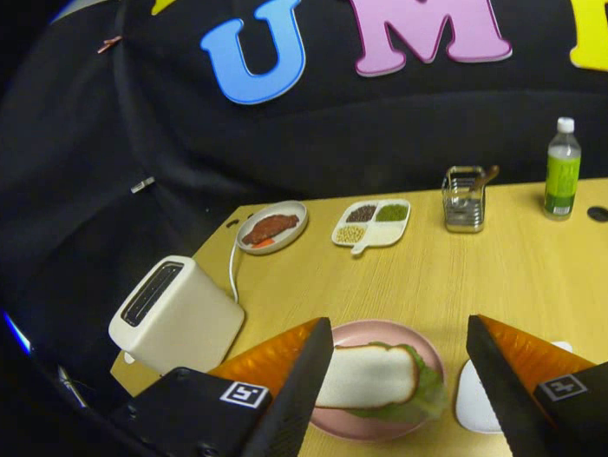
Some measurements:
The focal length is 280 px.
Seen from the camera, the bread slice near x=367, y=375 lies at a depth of 12.1 inches.
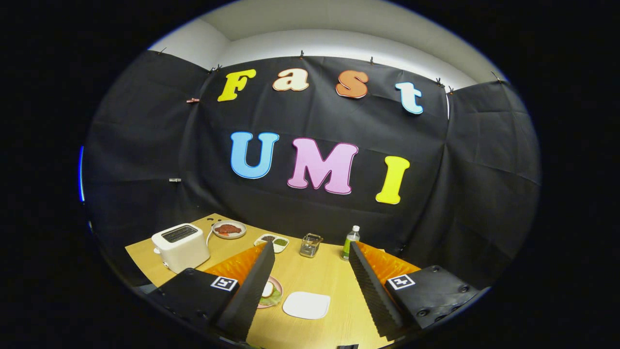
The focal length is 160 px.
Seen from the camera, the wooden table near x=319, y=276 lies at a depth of 20.8 inches.
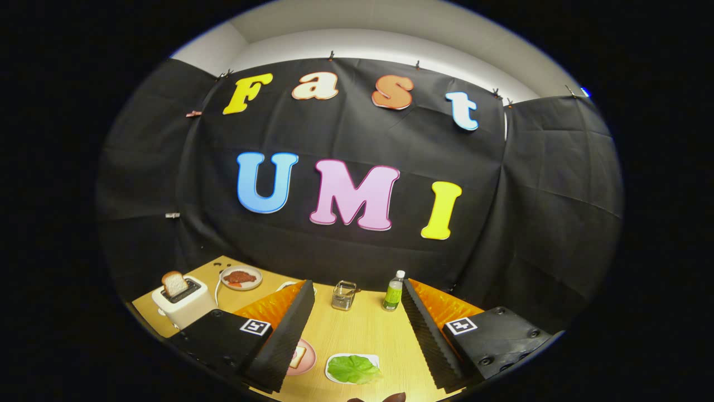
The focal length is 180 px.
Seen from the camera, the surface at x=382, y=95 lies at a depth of 26.8 inches.
